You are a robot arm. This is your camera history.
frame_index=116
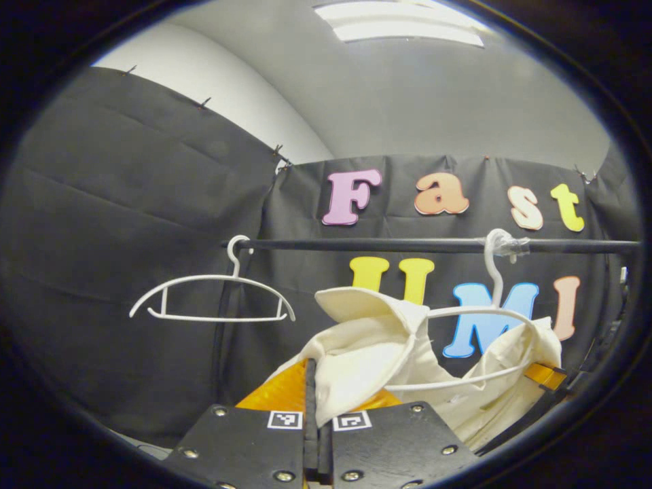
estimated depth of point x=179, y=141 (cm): 76.5
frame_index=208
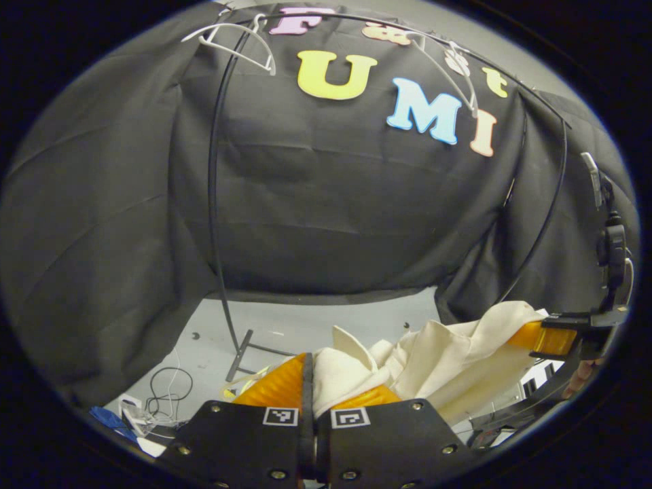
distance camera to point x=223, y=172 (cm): 80.2
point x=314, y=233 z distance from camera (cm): 99.9
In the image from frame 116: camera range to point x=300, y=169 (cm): 121.7
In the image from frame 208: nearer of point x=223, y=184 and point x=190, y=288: point x=223, y=184
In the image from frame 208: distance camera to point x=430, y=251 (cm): 116.4
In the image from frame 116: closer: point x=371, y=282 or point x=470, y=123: point x=371, y=282
